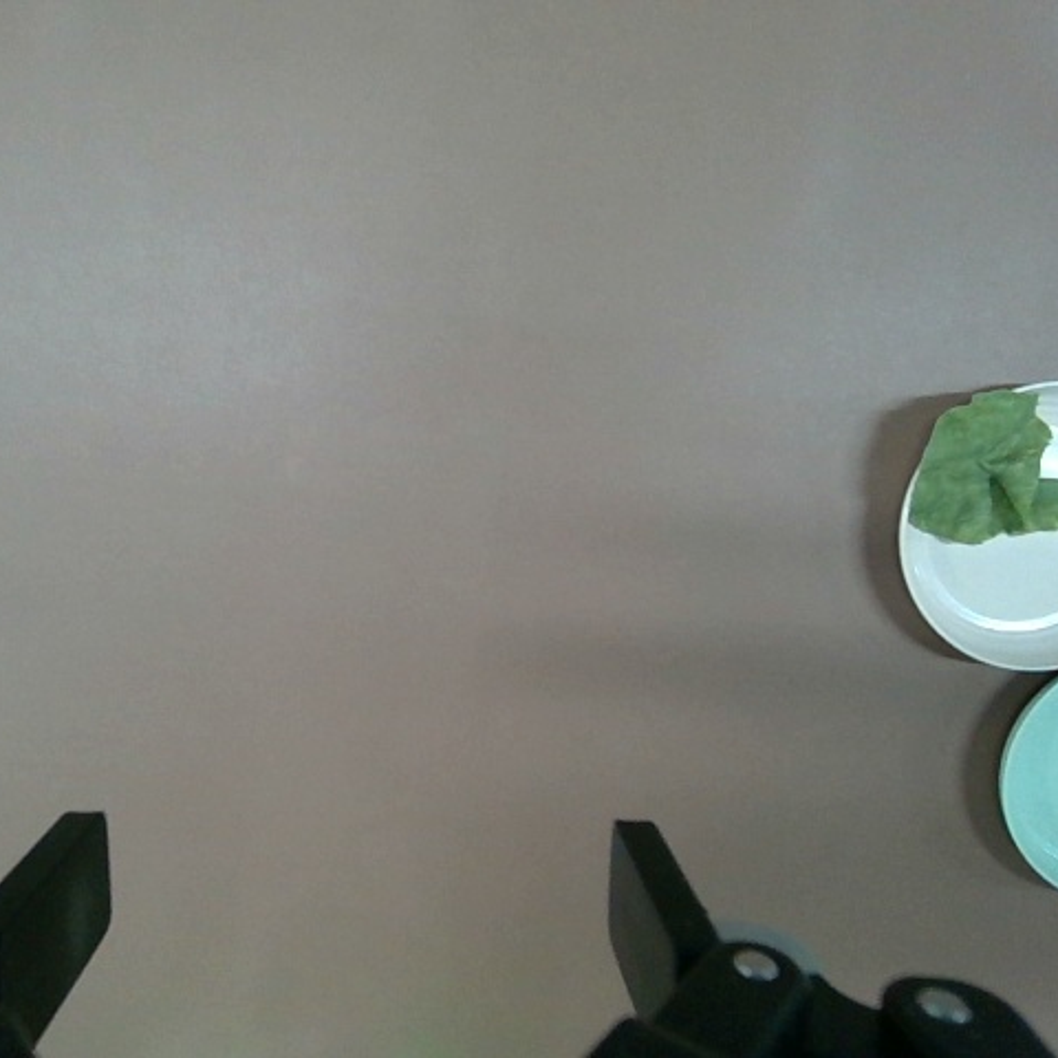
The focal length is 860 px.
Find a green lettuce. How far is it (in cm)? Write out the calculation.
Position in the image: (977, 490)
Edges: (917, 528), (1047, 442)
Size in the image = sqrt((1047 - 917)^2 + (528 - 442)^2) = 156 px
True size ≈ 10.0 cm
Distance from the camera = focal length * true size / size in the image = 860 * 10.0 / 156 = 55.1 cm
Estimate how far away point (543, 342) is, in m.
0.591
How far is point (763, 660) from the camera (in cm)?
61.9
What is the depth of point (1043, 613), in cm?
59.6
